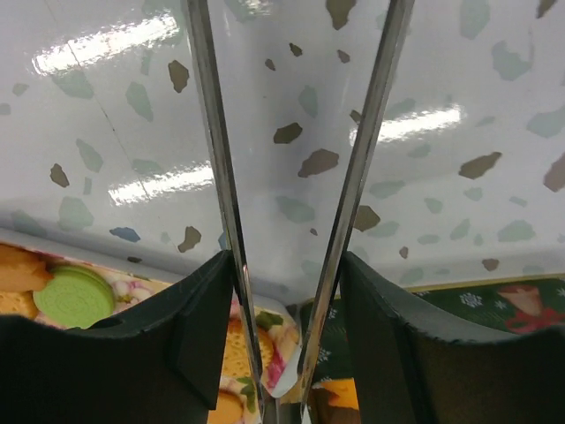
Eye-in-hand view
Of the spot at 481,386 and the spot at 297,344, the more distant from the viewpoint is the spot at 297,344.
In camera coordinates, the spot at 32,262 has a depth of 17.2 centimeters.
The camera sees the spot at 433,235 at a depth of 18.6 centimeters.
